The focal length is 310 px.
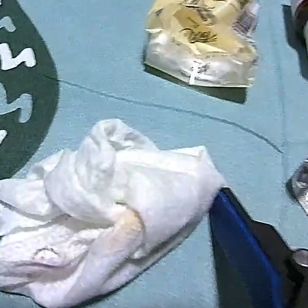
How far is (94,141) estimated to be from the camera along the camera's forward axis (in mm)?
99

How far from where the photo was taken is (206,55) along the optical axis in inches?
5.51

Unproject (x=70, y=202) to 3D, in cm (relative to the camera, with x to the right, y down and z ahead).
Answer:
(-2.5, 1.5, 9.0)

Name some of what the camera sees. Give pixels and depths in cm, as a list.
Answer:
- crumpled white tissue (99,210): 8.8 cm

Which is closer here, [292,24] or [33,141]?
[33,141]

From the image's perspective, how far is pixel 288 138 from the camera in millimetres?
144

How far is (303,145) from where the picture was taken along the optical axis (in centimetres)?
14.4

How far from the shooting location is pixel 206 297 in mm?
108

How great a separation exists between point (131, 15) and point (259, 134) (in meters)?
0.10

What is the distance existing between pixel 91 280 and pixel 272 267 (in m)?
0.05

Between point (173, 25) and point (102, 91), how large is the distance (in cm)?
4.6

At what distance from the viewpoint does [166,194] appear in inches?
3.73

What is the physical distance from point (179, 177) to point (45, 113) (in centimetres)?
6.7

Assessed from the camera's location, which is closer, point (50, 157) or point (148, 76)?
point (50, 157)

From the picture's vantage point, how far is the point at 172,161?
105 mm

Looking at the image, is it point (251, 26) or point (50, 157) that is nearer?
point (50, 157)

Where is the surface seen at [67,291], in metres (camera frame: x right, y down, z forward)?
(-0.025, 0.043, 0.087)

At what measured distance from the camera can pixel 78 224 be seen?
9.2cm
